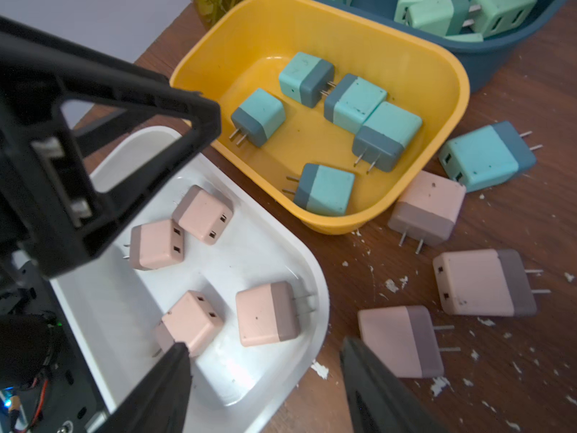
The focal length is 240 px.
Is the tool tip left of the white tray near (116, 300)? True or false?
false
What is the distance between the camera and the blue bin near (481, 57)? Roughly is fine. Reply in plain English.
Depth: 193 millimeters.
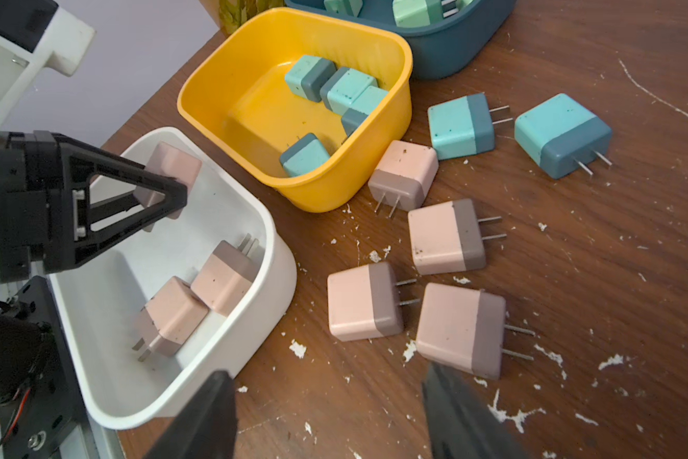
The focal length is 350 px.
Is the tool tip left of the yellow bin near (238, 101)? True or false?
false
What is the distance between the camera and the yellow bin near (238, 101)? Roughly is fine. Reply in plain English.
Depth: 455 millimeters.
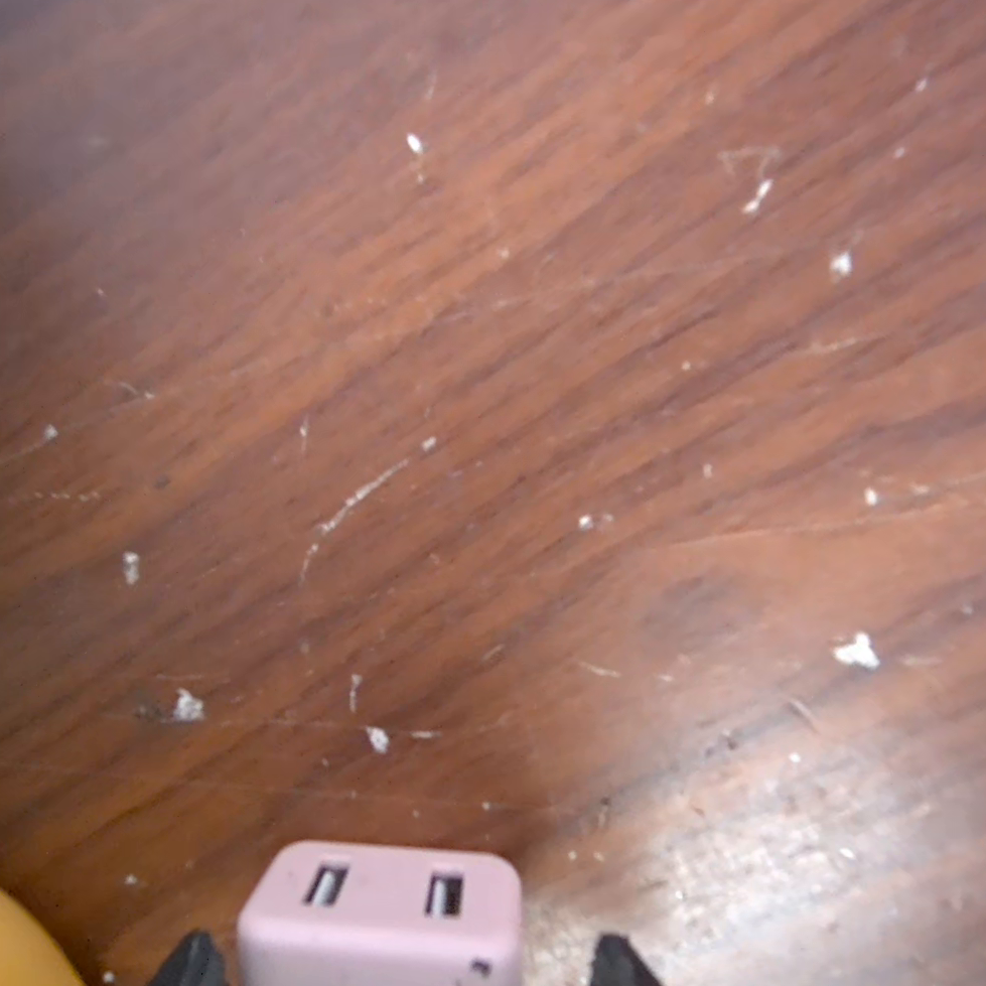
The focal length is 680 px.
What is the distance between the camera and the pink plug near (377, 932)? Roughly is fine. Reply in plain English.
Depth: 81 millimeters.
